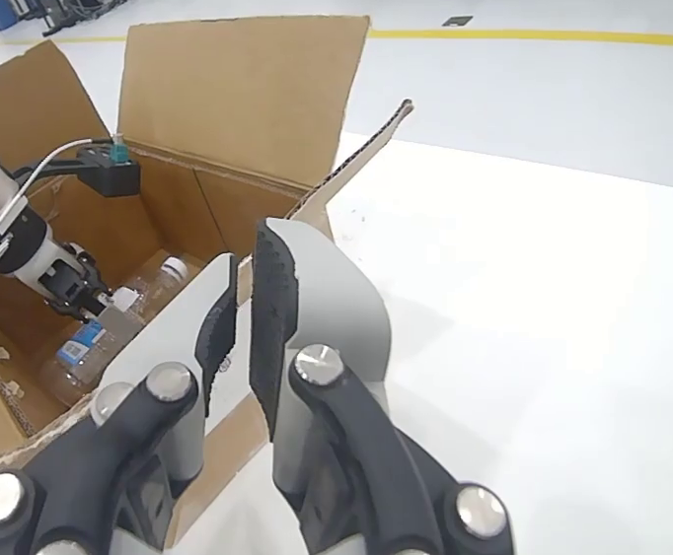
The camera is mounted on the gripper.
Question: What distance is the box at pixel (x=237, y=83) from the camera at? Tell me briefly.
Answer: The estimated depth of the box at pixel (x=237, y=83) from the camera is 37.0 centimeters.

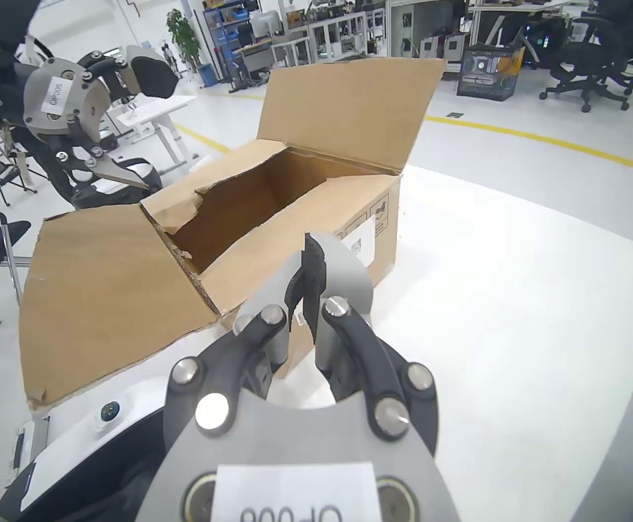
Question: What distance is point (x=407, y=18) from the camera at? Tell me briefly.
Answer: The estimated depth of point (x=407, y=18) from the camera is 266.2 centimeters.

